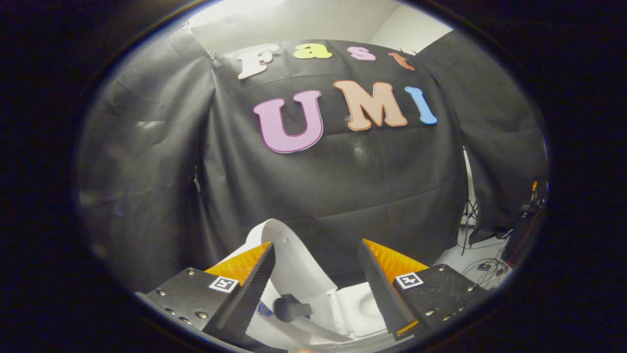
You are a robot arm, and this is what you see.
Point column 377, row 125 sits 26 inches from the camera.
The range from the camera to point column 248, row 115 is 24 inches.
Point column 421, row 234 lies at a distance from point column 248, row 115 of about 42 inches.
